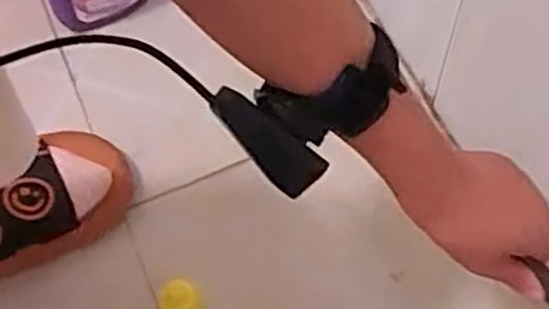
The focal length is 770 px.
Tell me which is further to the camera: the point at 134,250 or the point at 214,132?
the point at 214,132

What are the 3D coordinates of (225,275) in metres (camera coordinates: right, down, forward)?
(-0.039, 0.098, 0.626)

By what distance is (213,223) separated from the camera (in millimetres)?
647

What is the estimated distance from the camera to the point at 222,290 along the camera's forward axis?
0.622 m

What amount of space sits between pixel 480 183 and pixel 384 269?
18.6cm

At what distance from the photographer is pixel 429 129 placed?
45.0 centimetres

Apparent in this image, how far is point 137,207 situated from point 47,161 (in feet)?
0.268

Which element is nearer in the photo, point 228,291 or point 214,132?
point 228,291

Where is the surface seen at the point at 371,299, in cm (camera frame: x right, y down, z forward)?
(7.8, 11.6, 61.3)

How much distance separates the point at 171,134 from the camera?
0.722 meters

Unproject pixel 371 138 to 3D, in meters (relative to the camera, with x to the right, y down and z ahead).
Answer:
(0.056, -0.009, 0.439)

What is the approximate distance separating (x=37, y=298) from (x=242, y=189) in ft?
0.603

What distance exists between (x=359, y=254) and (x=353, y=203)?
4.2 centimetres

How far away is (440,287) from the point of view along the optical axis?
0.610m

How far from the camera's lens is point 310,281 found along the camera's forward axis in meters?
0.621

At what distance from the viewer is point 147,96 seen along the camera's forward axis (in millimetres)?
716

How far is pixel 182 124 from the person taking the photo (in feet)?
2.361

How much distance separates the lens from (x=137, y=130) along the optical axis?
0.723 metres

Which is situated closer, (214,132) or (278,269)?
(278,269)

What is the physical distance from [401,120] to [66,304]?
33.6 centimetres

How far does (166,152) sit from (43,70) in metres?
0.131
